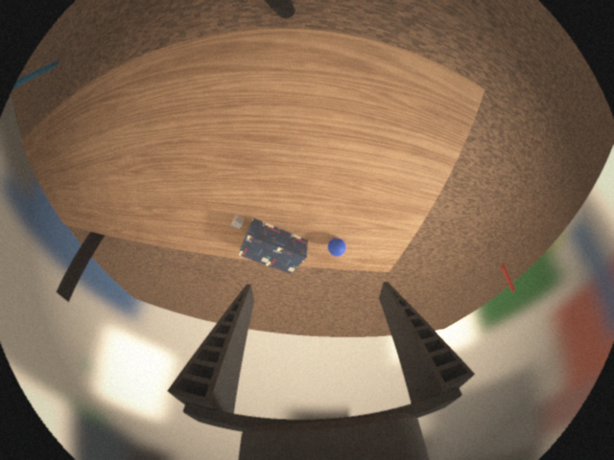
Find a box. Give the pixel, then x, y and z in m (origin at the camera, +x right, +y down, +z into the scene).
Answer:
(273, 246), at (-0.065, 0.033, 0.395)

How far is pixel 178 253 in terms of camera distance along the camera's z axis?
2084 millimetres

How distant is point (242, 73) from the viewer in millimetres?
209

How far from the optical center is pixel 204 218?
0.419 metres

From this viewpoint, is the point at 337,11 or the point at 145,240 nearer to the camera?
the point at 145,240

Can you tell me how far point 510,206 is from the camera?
1.281 m

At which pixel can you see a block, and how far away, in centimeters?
(238, 221), 39.7 centimeters

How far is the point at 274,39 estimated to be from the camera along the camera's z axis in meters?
0.175

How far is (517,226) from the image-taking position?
1.455 m

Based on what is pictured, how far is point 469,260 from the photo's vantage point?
1.924 m

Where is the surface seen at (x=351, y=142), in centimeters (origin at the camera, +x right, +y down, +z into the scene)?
(6.8, -13.3, 28.3)

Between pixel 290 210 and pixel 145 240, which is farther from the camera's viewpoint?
pixel 145 240

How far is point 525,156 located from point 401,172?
1.829 metres

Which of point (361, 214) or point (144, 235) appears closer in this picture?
point (361, 214)

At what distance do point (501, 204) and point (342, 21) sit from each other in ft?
6.443

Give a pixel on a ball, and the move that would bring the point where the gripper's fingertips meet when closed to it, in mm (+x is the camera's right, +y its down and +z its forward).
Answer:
(337, 246), offset (54, -10, 276)

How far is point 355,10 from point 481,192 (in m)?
1.589

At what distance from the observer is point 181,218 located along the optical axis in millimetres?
420

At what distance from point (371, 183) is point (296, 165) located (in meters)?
0.132

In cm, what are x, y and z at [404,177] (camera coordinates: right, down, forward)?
(17.0, -9.1, 31.9)
